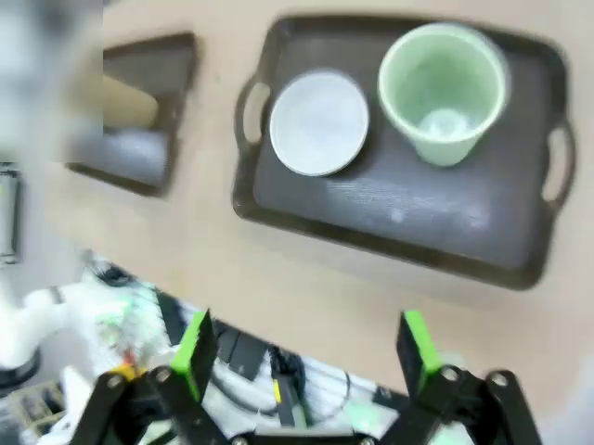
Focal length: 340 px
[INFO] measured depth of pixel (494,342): 13.0 in
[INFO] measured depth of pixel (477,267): 12.9 in
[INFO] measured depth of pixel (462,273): 12.8 in
